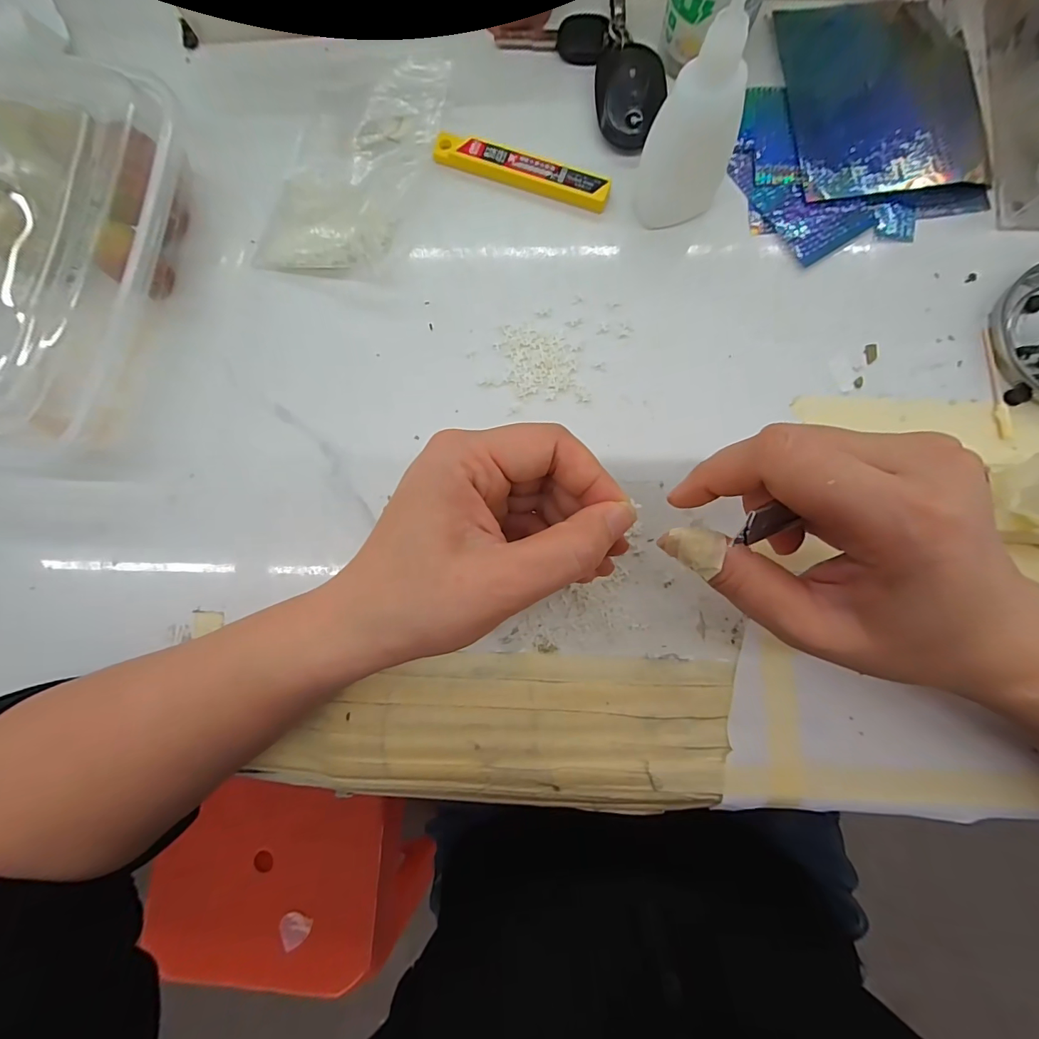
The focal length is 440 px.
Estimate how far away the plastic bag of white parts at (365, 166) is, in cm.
24.5
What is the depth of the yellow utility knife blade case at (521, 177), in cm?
24.5
